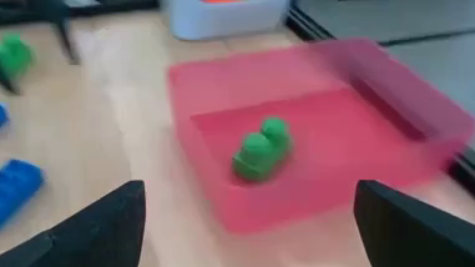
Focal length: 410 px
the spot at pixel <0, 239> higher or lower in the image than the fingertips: lower
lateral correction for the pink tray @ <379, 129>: right
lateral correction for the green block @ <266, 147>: right
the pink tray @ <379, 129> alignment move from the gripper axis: 17 centimeters right; 10 centimeters down
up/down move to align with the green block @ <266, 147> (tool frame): 9 centimeters down
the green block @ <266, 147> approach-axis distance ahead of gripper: 23 centimeters
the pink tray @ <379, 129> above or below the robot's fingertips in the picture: above
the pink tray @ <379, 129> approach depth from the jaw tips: 32 centimeters
